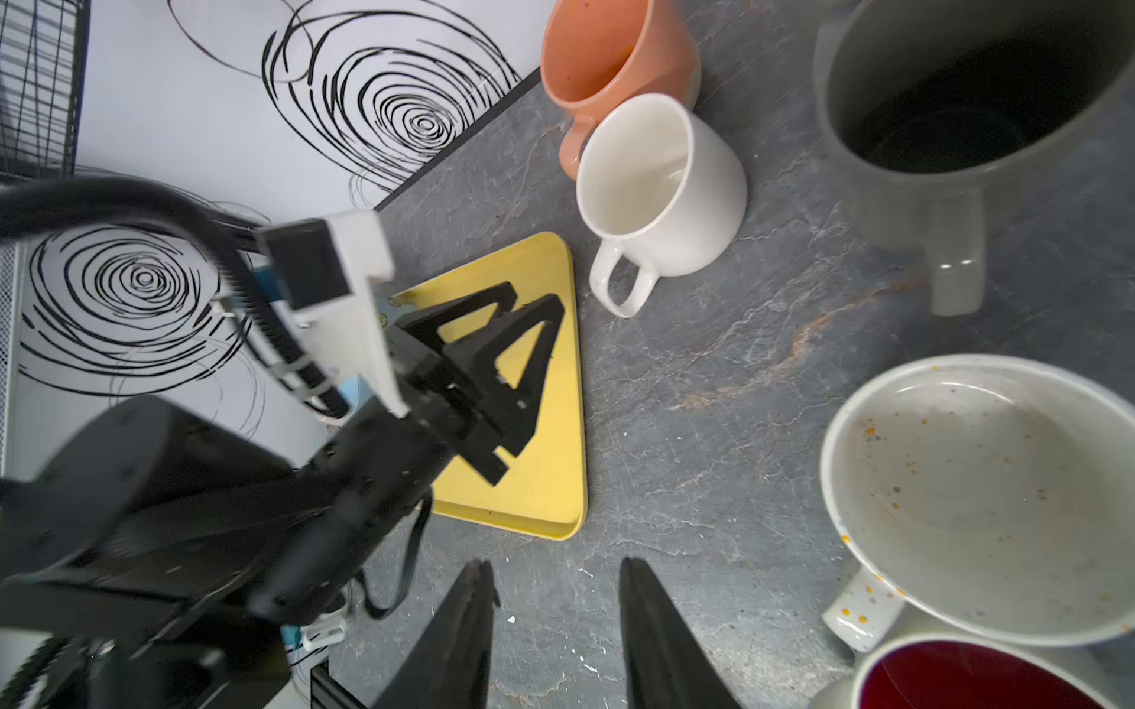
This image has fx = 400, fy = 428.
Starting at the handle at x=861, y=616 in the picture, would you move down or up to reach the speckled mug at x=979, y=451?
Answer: up
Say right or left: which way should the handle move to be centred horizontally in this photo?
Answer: left
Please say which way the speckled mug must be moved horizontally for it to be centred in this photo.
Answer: left
